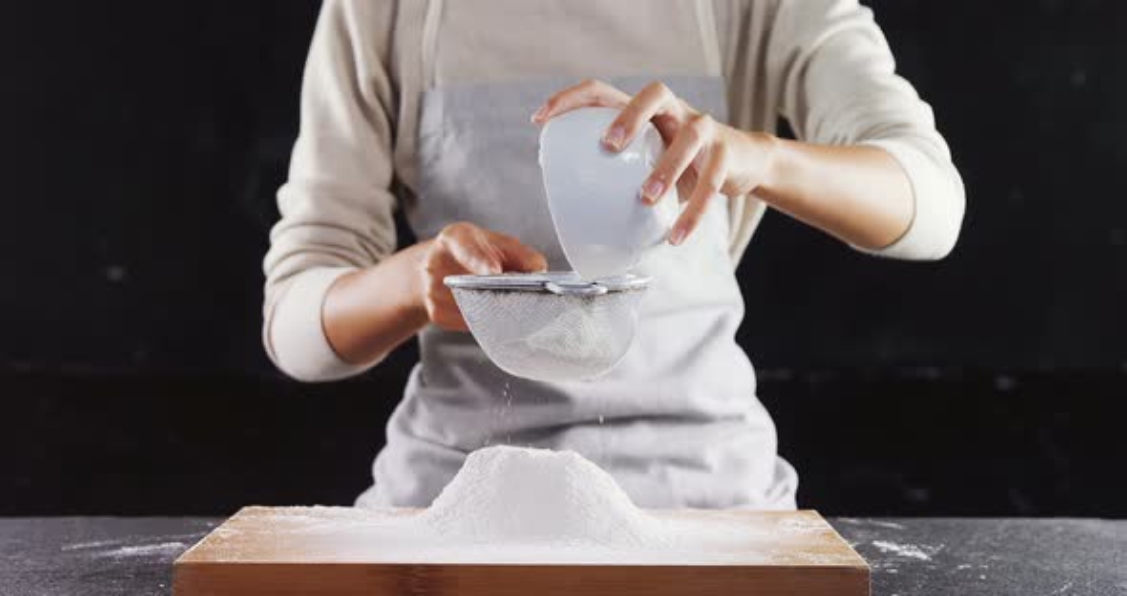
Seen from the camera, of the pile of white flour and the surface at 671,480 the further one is the surface at 671,480.
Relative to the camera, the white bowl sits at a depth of 1.4 m.
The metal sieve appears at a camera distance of 1.5 m.
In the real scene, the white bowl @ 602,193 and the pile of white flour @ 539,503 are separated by 0.2 m, point to point.
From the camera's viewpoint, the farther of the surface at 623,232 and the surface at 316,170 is the surface at 316,170.
